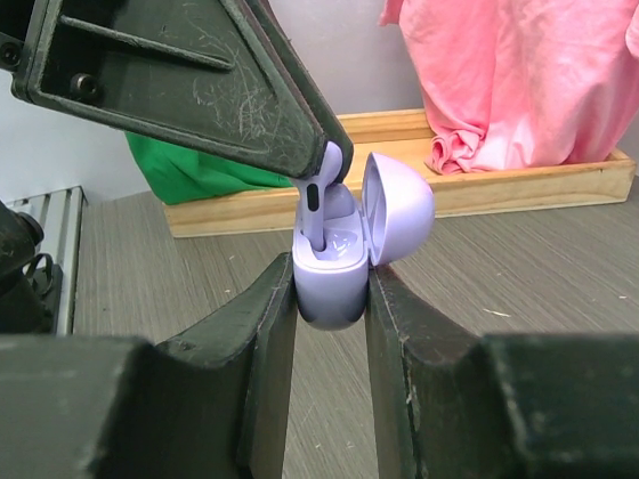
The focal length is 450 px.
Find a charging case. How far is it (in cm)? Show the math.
Position in the image: (378, 230)
Edges: (298, 297), (408, 167)
Span in the image = √((408 − 298)² + (297 − 167)²) = 170 px
Real span ≈ 4.6 cm
Depth = focal length × real span / span in the image = 450 × 4.6 / 170 = 12.2 cm
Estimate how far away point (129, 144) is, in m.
0.468
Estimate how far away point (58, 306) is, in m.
0.461
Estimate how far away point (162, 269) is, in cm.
50.5
